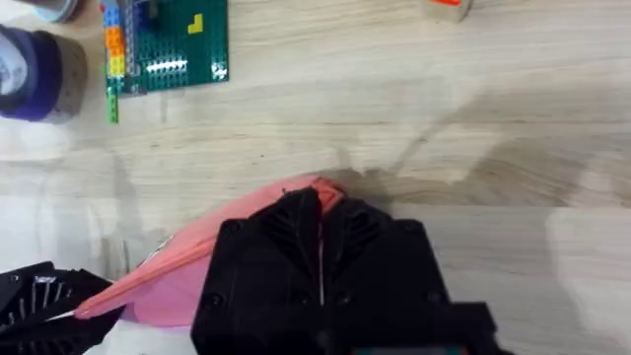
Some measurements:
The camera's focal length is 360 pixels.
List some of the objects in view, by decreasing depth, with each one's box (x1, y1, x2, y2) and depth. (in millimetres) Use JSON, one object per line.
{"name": "purple tape roll", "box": [0, 28, 62, 121], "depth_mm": 374}
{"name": "green lego baseplate", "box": [106, 0, 229, 97], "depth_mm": 351}
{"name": "yellow lego brick", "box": [187, 14, 203, 35], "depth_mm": 345}
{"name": "yellow lego brick", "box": [109, 55, 125, 76], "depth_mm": 309}
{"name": "yellow lego brick", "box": [105, 27, 124, 48], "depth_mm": 306}

